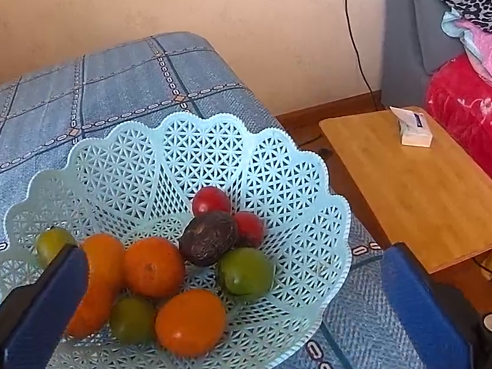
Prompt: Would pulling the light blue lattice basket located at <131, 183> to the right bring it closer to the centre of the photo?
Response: Yes

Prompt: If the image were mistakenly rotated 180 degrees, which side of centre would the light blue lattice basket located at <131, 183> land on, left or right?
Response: Right

